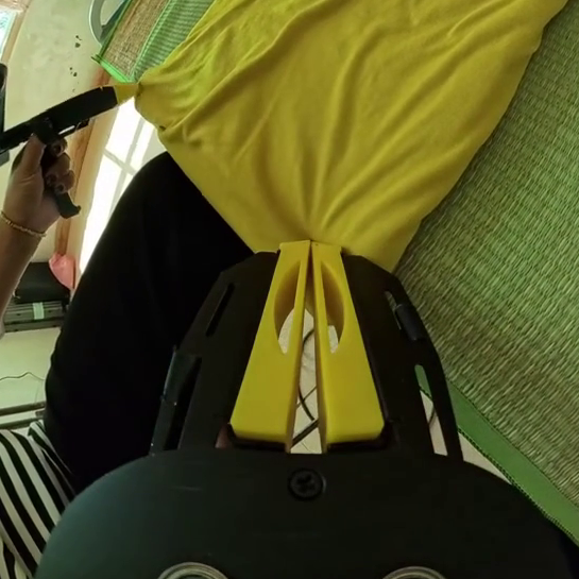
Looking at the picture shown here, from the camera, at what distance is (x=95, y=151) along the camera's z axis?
101.28 inches

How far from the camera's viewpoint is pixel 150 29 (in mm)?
464

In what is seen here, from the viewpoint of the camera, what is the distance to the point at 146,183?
341mm

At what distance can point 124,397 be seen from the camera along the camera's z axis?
12.16 inches

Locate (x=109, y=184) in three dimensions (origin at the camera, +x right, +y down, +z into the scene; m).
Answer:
(-1.594, -0.873, 2.291)

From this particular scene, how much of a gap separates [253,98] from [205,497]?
301mm

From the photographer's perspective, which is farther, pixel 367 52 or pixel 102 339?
pixel 102 339

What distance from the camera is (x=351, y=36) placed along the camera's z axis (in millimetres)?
199

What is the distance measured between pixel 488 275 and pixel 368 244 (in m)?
0.087

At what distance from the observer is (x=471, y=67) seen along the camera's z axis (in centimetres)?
14.7

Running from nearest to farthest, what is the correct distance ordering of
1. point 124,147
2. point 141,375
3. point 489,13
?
point 489,13 → point 141,375 → point 124,147

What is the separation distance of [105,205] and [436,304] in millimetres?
2872

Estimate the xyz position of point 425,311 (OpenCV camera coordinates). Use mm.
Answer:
(97, 18, 204)

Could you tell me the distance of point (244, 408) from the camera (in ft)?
0.224

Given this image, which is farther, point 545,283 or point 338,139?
point 338,139

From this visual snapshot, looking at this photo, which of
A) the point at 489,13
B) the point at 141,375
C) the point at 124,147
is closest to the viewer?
the point at 489,13

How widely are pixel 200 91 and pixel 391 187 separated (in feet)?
0.799

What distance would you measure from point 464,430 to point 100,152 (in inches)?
132.28

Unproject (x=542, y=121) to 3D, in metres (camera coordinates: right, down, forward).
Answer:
(0.177, -0.114, 0.142)

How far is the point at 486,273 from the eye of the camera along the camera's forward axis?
0.178 metres

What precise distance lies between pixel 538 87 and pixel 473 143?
8.2cm

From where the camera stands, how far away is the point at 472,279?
18.4 cm
